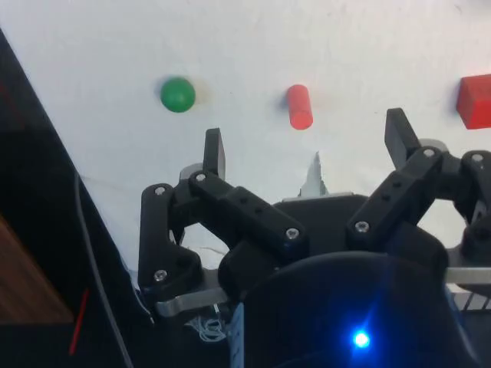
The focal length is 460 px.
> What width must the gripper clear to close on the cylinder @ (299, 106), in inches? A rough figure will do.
Somewhere near 1 inch.
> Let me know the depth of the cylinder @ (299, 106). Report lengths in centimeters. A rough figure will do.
Estimated at 58 centimeters.
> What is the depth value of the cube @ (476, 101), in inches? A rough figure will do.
It's about 22 inches away.
